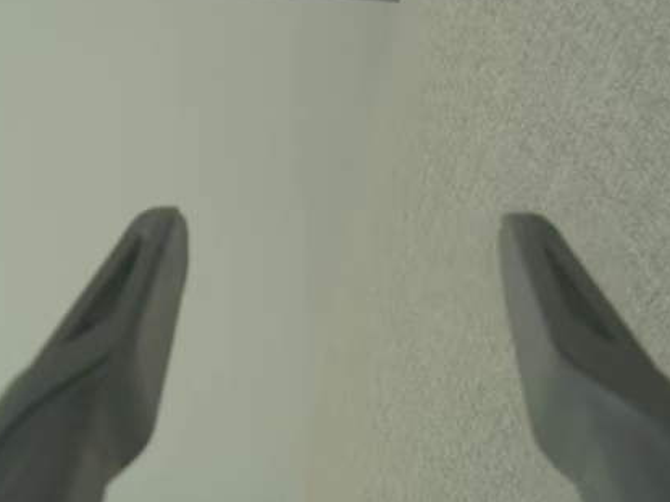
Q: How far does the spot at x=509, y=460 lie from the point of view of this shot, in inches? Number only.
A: 10
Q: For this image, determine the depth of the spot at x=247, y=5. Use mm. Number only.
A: 727
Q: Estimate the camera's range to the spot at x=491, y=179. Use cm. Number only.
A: 28
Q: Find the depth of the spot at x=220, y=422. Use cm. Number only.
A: 110
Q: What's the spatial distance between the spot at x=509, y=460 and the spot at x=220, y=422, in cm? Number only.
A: 88
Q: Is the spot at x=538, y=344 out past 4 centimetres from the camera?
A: Yes.
